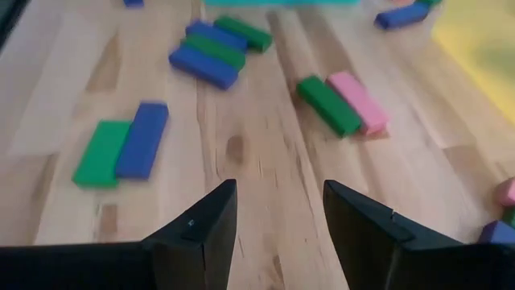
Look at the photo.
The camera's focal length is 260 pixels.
depth at the pink block at (x=352, y=93) ... 26.7 cm
the blue block at (x=134, y=163) - width ... 2.8 cm
depth reading for the blue block at (x=134, y=163) ... 21.1 cm
viewer distance to the green block at (x=335, y=111) ... 25.2 cm
